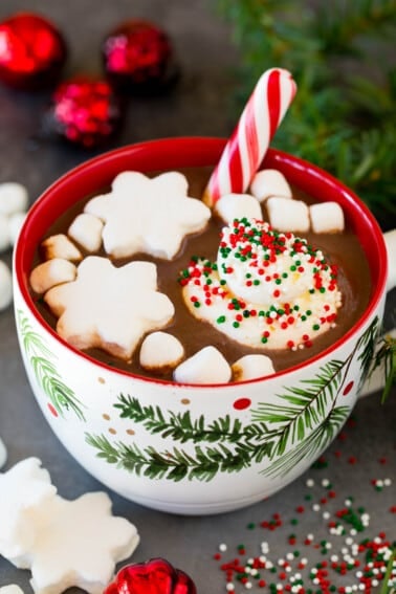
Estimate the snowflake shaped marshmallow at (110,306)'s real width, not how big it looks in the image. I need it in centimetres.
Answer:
Roughly 3.5cm.
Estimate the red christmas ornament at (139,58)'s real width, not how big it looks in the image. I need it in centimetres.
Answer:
Roughly 2.9cm.
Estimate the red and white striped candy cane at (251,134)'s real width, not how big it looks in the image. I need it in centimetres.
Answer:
Roughly 1.2cm.
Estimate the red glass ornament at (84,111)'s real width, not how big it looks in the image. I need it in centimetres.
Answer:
Roughly 2.8cm.
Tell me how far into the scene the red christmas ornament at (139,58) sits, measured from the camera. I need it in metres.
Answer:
Roughly 0.562m.
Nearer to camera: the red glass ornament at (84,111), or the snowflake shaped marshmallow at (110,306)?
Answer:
The snowflake shaped marshmallow.
